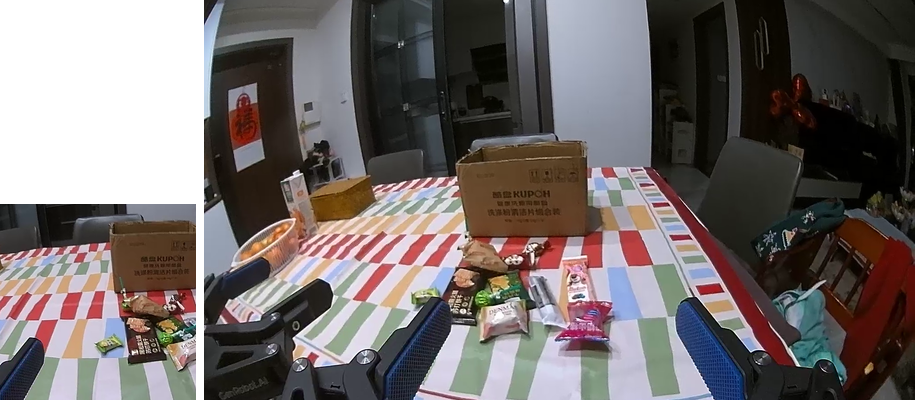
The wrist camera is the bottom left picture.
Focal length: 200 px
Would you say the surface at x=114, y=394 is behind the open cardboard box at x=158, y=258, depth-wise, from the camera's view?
nope
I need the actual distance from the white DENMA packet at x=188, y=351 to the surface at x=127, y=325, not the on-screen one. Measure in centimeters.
The distance is about 13.0 centimeters.
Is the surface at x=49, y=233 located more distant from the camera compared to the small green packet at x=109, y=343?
yep
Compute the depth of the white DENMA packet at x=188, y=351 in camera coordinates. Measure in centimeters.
28.9 centimeters from the camera.
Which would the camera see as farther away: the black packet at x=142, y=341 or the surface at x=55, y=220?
The surface at x=55, y=220, I'd say.
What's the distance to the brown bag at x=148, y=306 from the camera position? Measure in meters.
Close to 0.371 meters.
